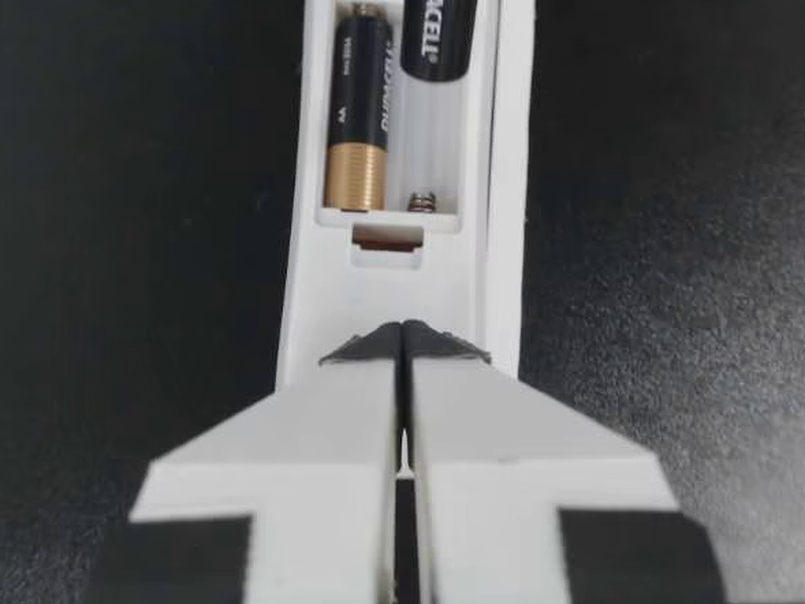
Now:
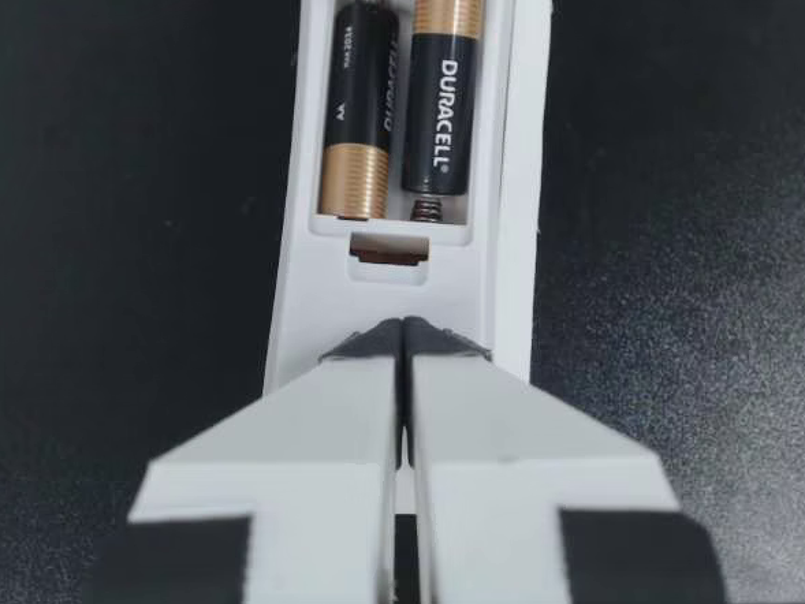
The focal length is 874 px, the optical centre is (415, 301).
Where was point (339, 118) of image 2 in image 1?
[340, 120]
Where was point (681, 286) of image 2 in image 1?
[656, 267]
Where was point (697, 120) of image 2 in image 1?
[670, 116]
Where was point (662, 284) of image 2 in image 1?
[639, 266]
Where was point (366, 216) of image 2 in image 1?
[367, 208]
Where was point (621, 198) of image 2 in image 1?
[600, 189]
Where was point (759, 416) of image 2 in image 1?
[730, 385]
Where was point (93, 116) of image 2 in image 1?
[116, 123]
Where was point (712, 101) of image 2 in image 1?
[683, 98]
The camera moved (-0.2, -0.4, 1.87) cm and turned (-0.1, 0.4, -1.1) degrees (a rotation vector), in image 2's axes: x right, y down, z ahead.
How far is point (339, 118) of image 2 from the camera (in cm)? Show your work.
In image 1: (340, 120)
Lens distortion: small
Without the rotation = (340, 120) rotated by (0.1, -0.4, 1.1) degrees = (337, 117)
Parallax in x = 337 − 339 = -2 px, too small to triangulate
Estimated depth ≈ 16.3 cm
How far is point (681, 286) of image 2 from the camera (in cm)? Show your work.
In image 1: (656, 267)
Lens distortion: small
Without the rotation = (656, 267) rotated by (0.1, -0.4, 1.1) degrees = (650, 270)
Parallax in x = 650 − 681 = -31 px
Pixels from centre = 650 − 415 = 235 px
Depth = (focal length × move right − pixels from centre × move ahead) / parallax = (874 × (-0.2) − 235 × 1.87) / (-31) = (-174.8 − 439.45) / (-31) = -614.25 / (-31) = 19.8 cm
